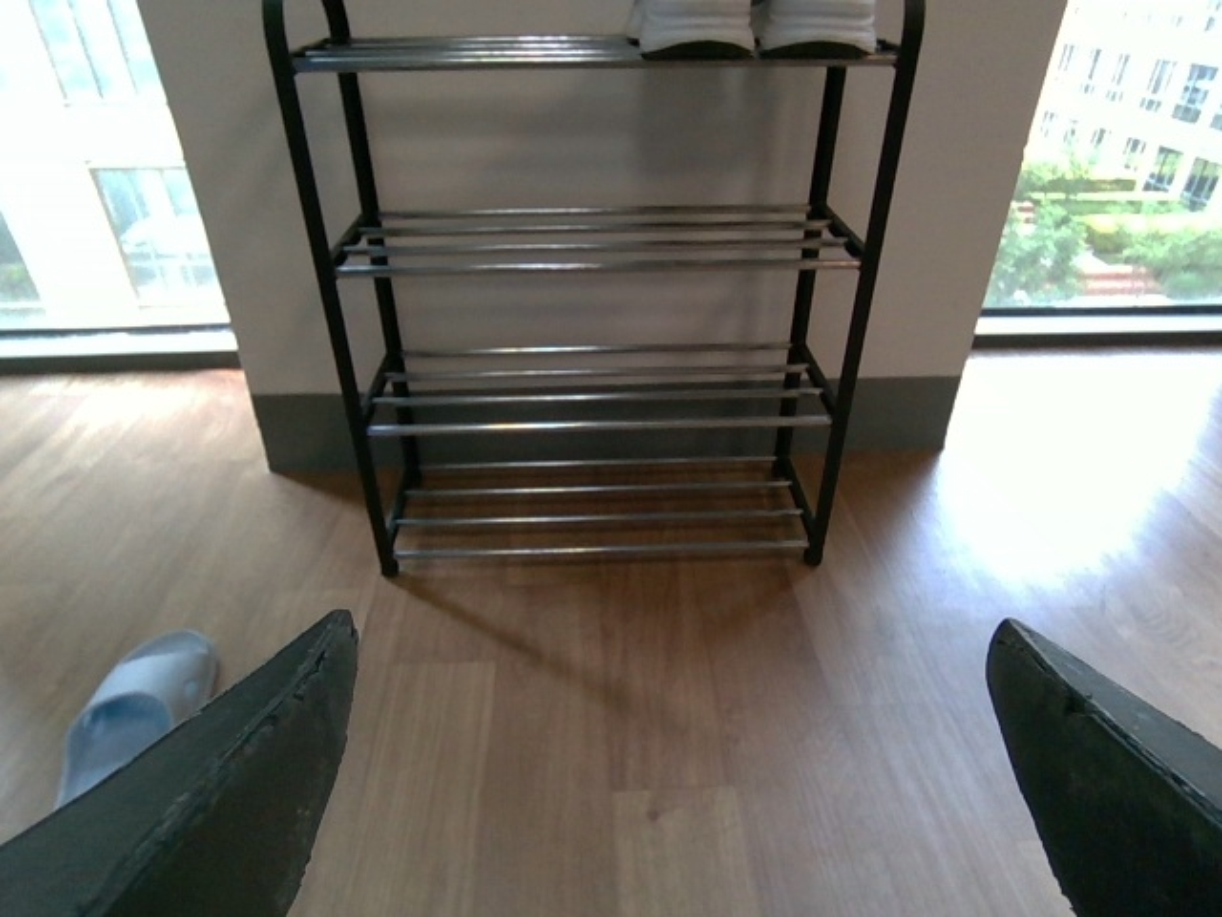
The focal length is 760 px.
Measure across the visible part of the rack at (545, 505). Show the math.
True span ≈ 51.0 cm
Edges: (319, 287), (873, 287)
Span in pixels = 873 − 319 = 554 px
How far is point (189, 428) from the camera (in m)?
1.122
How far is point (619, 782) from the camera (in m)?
0.645
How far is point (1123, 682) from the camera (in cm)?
73.3
